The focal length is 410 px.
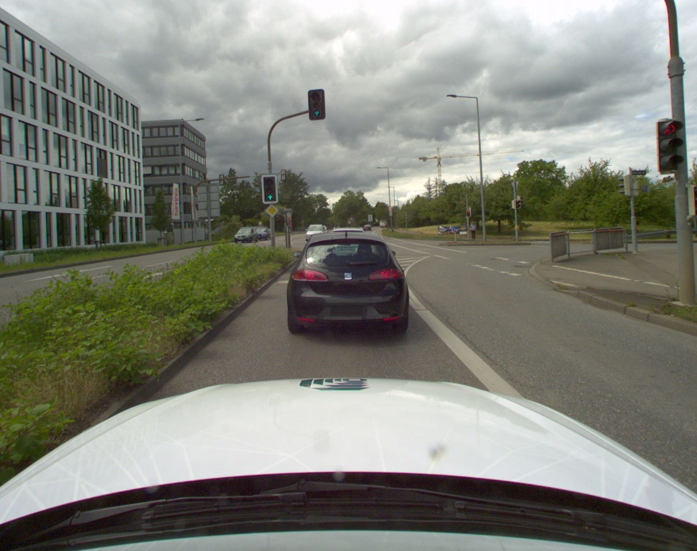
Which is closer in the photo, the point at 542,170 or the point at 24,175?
the point at 24,175

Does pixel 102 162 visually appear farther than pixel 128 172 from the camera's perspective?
No

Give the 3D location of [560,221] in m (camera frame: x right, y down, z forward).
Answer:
(30.06, -7.81, 59.64)

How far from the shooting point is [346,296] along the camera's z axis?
536 centimetres

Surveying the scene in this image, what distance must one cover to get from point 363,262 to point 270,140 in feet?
39.0

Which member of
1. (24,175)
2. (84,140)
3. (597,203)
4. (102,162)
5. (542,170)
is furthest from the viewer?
(542,170)

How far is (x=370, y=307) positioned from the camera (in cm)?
535

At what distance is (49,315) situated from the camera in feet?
15.6

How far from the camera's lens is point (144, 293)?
5951mm

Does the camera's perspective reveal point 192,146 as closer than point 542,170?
No

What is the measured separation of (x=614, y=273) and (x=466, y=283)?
4605 mm

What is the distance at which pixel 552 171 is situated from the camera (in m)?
59.2

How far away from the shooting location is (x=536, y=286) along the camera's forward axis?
33.6ft

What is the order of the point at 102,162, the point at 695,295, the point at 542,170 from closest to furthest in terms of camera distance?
the point at 695,295 → the point at 102,162 → the point at 542,170

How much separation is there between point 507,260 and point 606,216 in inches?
1193

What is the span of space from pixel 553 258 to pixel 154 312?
541 inches

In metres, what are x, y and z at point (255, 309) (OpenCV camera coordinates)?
(-1.74, 0.60, 7.68)

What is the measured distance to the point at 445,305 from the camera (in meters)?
7.92

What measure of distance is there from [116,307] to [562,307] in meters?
7.37

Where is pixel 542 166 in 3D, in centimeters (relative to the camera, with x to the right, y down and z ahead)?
(2827, -1581, 6000)

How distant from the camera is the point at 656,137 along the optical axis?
22.3 feet

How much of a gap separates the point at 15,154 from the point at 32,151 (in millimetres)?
2398

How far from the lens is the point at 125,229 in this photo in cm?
4719
